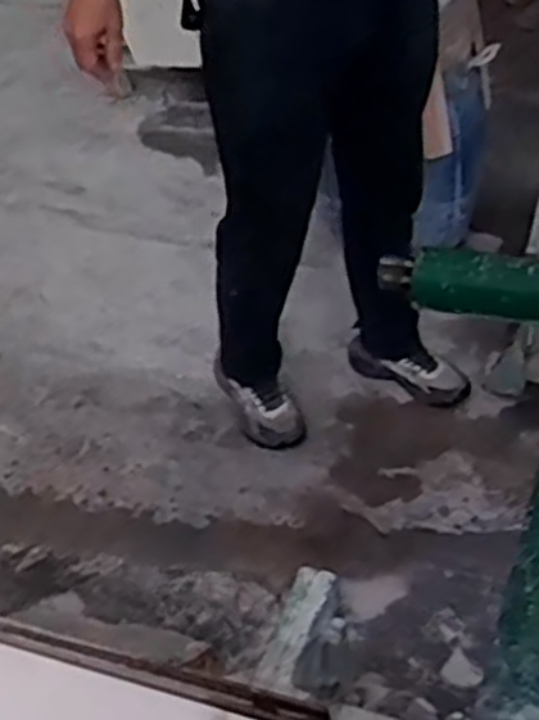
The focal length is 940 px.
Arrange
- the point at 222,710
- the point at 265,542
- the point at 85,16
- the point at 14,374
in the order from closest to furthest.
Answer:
the point at 222,710
the point at 85,16
the point at 265,542
the point at 14,374

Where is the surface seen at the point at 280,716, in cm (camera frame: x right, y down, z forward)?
(0.8, 26.2, 67.1)

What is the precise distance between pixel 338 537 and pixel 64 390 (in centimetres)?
75.1

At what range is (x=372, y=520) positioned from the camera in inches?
69.40

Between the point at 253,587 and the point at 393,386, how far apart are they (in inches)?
23.26

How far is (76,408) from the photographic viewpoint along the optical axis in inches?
81.79

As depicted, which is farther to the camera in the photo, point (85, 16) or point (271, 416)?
point (271, 416)

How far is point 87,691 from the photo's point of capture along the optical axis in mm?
706

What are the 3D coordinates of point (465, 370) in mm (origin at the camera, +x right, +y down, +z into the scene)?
(422, 23, 1997)

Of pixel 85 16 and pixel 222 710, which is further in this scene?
pixel 85 16

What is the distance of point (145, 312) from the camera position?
2266 mm

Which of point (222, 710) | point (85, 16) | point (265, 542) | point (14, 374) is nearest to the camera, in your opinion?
point (222, 710)

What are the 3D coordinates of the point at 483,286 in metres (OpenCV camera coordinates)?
(0.283, -0.096, 1.229)

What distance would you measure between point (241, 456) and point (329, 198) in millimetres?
688

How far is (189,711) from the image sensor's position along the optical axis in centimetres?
68.3

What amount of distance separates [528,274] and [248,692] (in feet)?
2.391

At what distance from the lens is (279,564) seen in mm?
1710

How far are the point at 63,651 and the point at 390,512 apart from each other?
1105mm

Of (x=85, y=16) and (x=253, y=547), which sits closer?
(x=85, y=16)

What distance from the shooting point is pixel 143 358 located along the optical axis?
87.75 inches

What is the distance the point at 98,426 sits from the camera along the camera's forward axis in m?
2.020

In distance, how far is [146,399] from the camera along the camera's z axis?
6.705 feet

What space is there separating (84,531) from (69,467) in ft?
0.545
